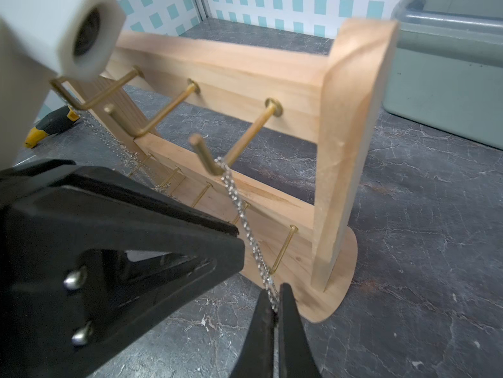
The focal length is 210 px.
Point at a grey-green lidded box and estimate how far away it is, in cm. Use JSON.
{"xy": [486, 98], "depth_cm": 21.3}
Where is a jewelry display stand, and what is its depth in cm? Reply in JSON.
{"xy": [347, 148], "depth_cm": 6.1}
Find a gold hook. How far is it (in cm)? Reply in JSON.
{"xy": [203, 154], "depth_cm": 5.1}
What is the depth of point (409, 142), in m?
0.272
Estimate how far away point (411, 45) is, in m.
0.219
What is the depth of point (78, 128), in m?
0.417
